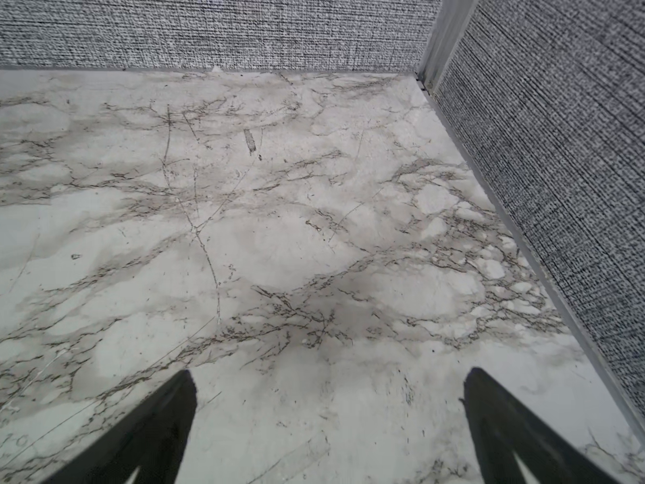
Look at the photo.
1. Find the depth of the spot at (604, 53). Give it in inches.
10.8 inches
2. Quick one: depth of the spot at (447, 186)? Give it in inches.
13.6 inches
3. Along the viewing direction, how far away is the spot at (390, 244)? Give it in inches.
11.6 inches
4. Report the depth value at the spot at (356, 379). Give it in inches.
8.8 inches
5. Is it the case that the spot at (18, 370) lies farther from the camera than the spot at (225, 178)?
No
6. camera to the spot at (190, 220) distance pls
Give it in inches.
11.3 inches
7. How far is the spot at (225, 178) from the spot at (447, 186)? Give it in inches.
11.0 inches
